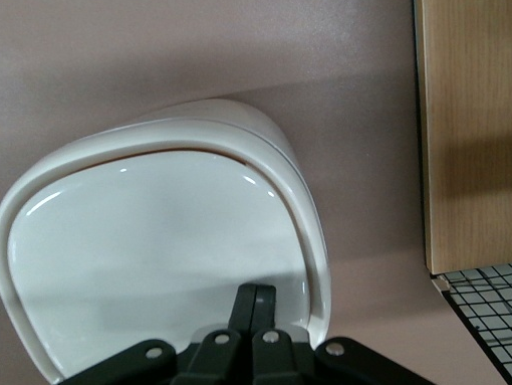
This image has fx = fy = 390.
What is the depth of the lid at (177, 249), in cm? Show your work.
Physical size ≈ 11.3 cm
Endpoints: (13, 286), (293, 224)
Apparent size = √((293 − 13)² + (286 − 224)²) = 287 px
Depth = focal length × physical size / apparent size = 390 × 11.3 / 287 = 15.4 cm
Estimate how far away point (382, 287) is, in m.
0.32
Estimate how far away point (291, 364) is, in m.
0.10
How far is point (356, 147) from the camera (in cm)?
29.1
